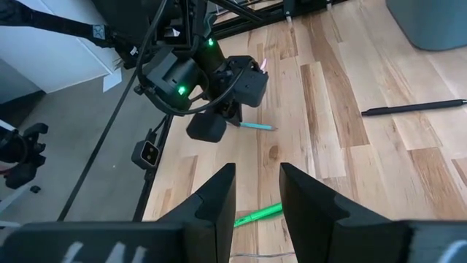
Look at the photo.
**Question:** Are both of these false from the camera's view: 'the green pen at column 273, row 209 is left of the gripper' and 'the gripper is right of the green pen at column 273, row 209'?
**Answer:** yes

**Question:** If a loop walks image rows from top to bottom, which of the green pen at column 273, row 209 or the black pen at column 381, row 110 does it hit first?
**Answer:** the black pen

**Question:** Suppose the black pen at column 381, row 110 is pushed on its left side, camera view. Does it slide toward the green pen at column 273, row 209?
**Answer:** no

